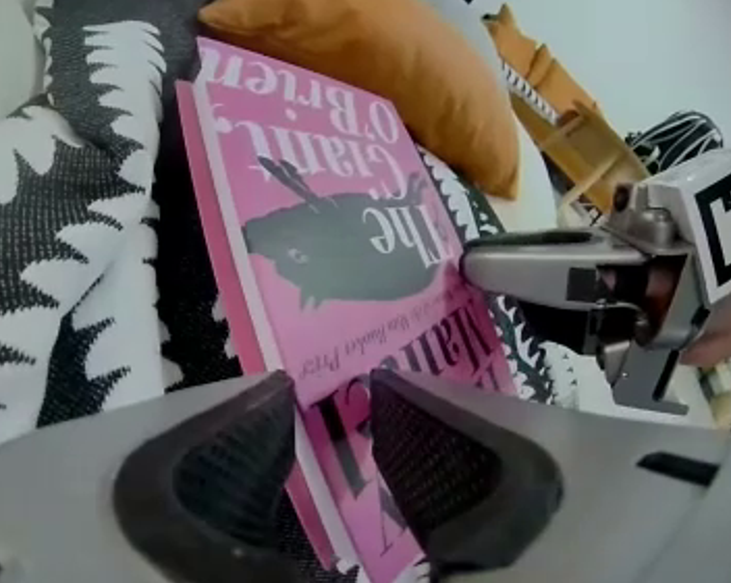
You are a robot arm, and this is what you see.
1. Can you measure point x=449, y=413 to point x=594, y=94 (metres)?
3.001 m
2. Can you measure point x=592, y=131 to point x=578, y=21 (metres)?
1.735 m
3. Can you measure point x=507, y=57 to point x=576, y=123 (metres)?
1.146 m
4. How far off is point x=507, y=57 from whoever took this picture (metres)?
1.604 m
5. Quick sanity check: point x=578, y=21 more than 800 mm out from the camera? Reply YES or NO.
YES
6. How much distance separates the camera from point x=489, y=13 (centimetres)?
163.7 cm
